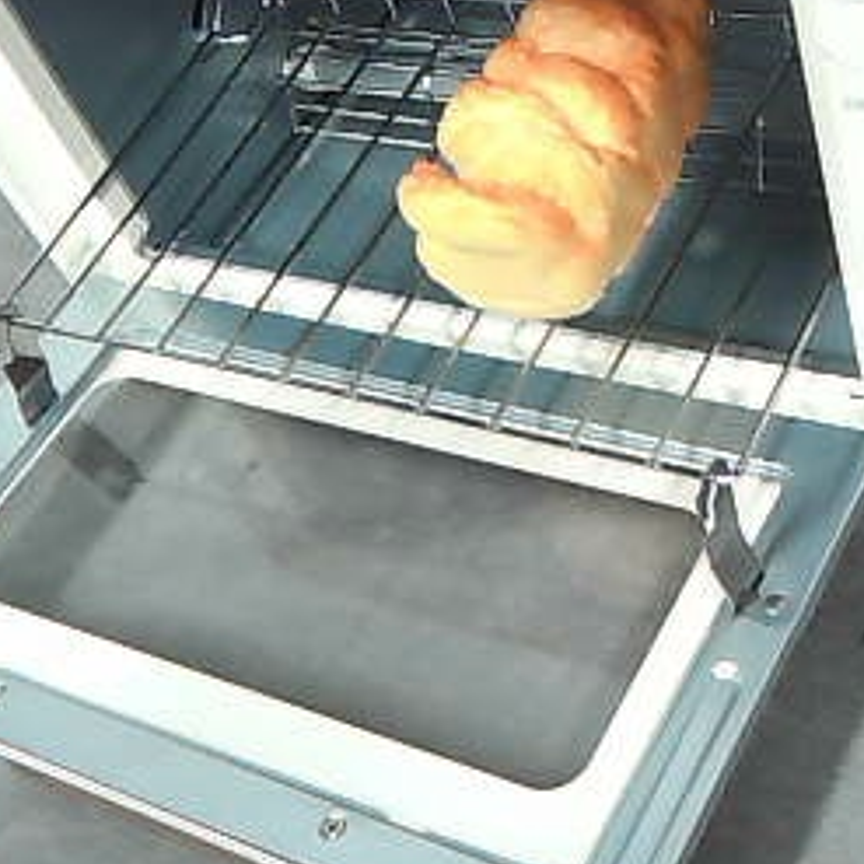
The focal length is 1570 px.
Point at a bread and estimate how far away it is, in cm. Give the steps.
Location: (564, 141)
Edges: (485, 73), (669, 187)
Apparent size = √((669 - 485)² + (187 - 73)²) = 216 px
Physical size ≈ 5.6 cm
Depth = focal length × physical size / apparent size = 1570 × 5.6 / 216 = 40.7 cm
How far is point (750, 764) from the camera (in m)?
0.410
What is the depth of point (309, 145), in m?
0.571
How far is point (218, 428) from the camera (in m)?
0.545
